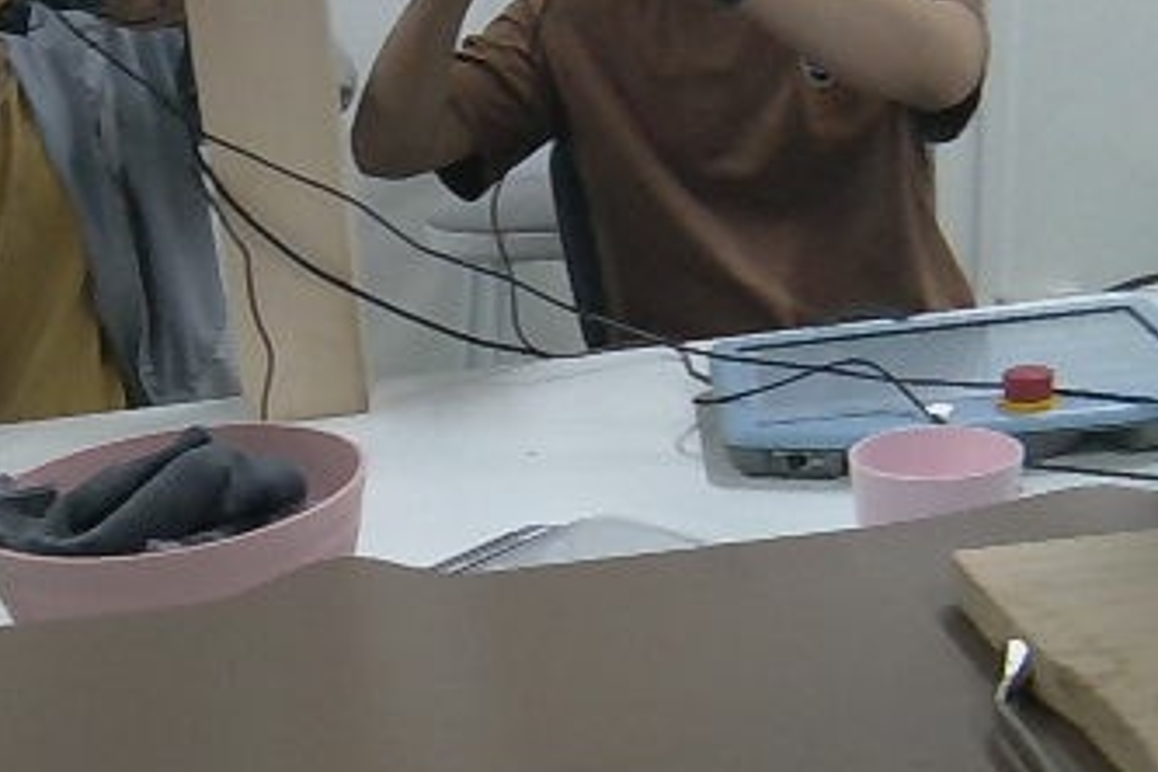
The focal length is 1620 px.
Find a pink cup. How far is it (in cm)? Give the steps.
Pixel: (909, 471)
Endpoints: (854, 481), (1022, 457)
Size in pixels = sqrt((1022 - 854)^2 + (481 - 457)^2) = 170 px
Physical size ≈ 8.4 cm
Depth = focal length * physical size / size in pixels = 1620 * 8.4 / 170 = 80.0 cm
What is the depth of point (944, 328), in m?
1.178
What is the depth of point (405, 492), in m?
1.042
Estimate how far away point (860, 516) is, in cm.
86.0
